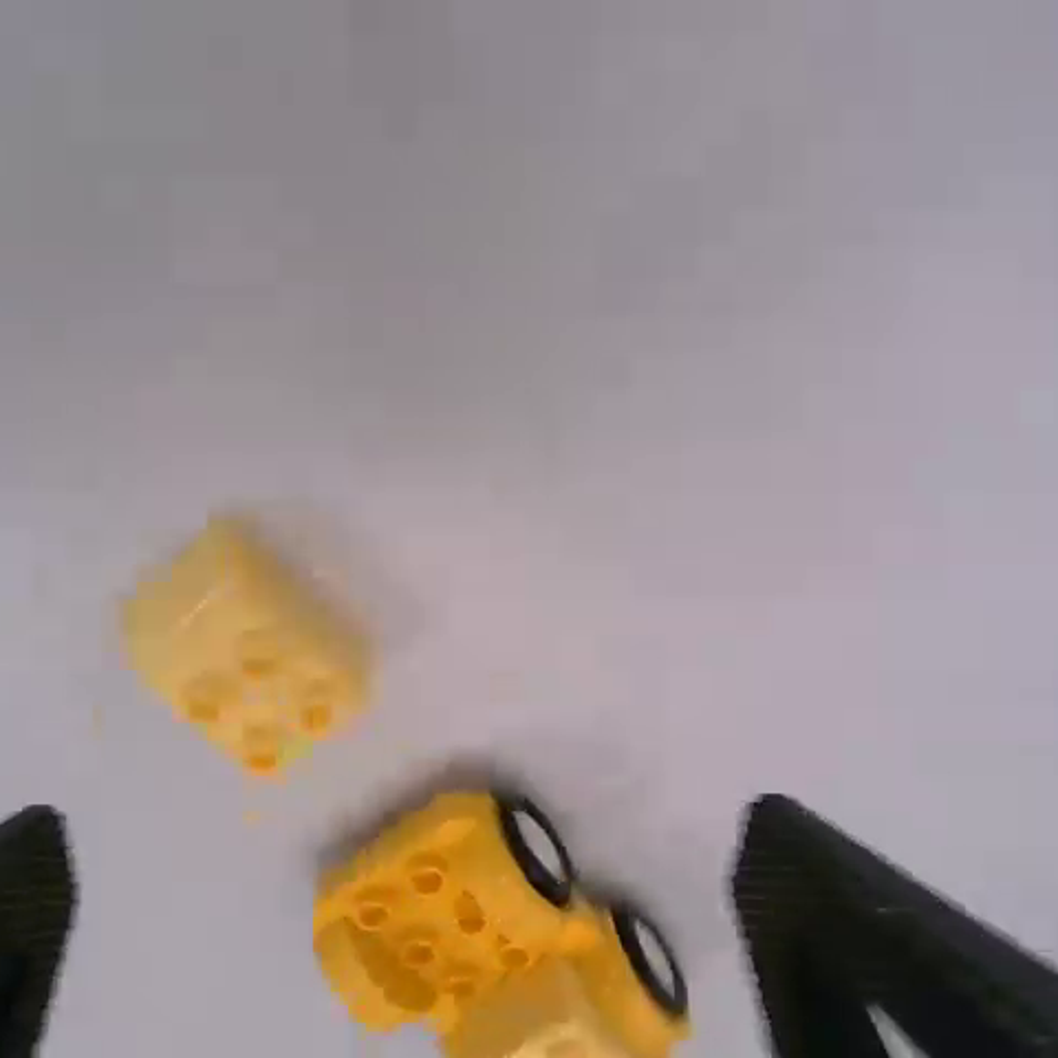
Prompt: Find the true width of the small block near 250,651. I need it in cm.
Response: 4.9cm

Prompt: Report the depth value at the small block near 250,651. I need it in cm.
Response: 16.6cm, roughly.

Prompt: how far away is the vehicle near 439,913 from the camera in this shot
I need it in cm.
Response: I'd say 18.9cm.

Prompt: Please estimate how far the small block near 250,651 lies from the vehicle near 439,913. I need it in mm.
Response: About 75mm, straight-line.

